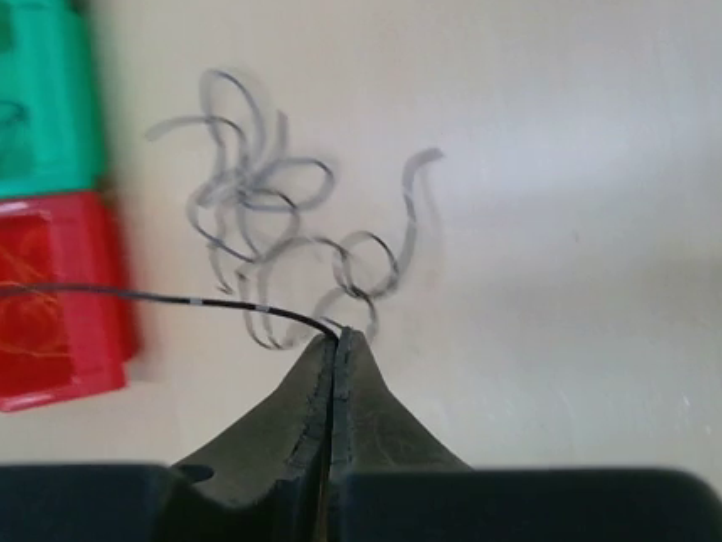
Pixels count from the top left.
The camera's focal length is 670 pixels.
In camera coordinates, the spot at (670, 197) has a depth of 22.8 cm.
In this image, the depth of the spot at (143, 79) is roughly 38.0 cm.
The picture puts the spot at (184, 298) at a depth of 39.0 cm.
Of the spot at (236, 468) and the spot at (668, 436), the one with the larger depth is the spot at (668, 436).
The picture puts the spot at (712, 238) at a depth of 22.2 cm.
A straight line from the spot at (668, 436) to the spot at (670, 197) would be 8.7 cm long.
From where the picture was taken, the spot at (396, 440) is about 8.6 cm away.
